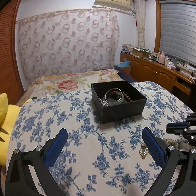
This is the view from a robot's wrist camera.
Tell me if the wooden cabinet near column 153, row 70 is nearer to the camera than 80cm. No
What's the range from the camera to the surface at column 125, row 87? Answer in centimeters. 32.6cm
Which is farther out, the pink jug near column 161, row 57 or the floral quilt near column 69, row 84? The pink jug
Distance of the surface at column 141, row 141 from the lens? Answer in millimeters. 182mm
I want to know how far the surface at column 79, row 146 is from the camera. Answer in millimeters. 179mm
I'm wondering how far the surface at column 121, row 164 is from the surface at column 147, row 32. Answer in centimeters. 243.3cm
